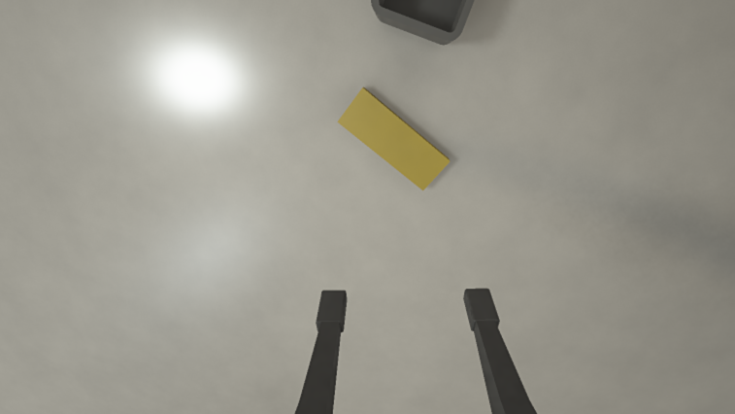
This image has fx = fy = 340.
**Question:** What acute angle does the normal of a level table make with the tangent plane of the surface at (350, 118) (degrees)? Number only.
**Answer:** 90

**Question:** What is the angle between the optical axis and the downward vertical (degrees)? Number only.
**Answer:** 23

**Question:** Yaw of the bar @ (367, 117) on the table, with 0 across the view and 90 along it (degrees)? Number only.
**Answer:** 38

